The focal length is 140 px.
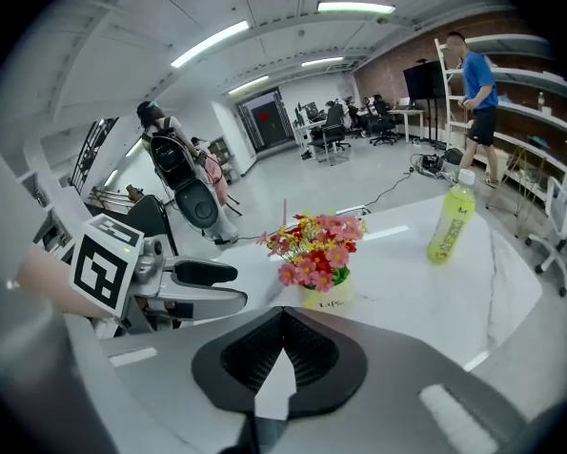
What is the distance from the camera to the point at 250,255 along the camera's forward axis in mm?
497

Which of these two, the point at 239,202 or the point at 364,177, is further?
the point at 239,202

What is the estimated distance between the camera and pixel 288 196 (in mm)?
1893

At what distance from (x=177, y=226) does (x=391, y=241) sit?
133.77 inches

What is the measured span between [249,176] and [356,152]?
8.821 ft

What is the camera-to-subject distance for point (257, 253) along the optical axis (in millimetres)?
493

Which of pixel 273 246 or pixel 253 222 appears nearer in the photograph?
pixel 273 246

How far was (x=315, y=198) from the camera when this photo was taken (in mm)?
1577

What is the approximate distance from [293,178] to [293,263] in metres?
2.351

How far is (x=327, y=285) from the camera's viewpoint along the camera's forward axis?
17.5 centimetres

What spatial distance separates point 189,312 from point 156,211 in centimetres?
57.0

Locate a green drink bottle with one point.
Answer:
(451,227)

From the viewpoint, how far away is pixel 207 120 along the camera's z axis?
10.269ft

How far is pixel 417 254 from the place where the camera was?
28.3 cm

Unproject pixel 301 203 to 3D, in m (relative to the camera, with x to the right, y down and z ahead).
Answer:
(0.203, -0.262, 1.604)

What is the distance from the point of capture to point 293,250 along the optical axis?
0.758 ft

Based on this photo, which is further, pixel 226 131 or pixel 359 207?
pixel 226 131

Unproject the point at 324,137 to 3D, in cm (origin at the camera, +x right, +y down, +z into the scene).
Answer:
(63.9, -140.8, 204.3)
